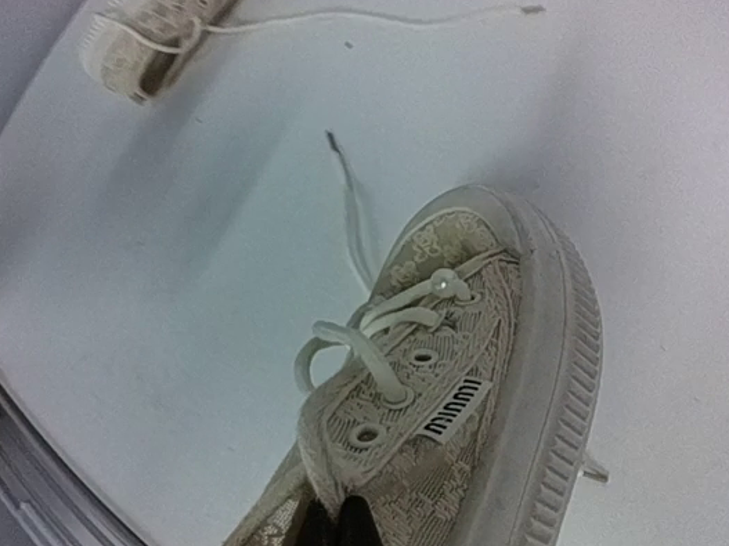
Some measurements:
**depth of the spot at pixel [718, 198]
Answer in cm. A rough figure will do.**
About 26 centimeters

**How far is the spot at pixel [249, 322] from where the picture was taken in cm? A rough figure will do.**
About 33 centimeters

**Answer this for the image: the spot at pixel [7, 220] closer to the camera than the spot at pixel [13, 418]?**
Nope

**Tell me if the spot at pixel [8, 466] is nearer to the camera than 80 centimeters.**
Yep

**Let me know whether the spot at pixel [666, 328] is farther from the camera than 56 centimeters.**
Nope

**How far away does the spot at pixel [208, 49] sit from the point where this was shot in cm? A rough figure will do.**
About 40 centimeters

